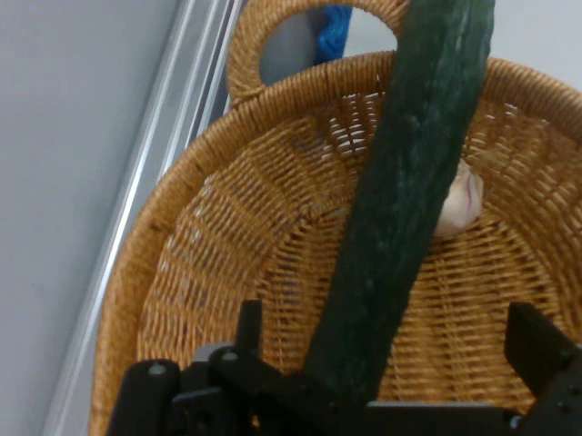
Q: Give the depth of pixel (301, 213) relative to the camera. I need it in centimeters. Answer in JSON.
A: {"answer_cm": 33}
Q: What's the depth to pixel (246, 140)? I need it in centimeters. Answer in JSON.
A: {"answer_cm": 31}
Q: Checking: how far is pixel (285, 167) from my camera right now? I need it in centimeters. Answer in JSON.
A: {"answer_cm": 32}
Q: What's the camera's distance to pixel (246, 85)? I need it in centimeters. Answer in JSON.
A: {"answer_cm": 29}
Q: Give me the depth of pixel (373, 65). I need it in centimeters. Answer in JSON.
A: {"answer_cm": 28}
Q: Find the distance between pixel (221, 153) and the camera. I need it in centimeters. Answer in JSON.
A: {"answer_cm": 30}
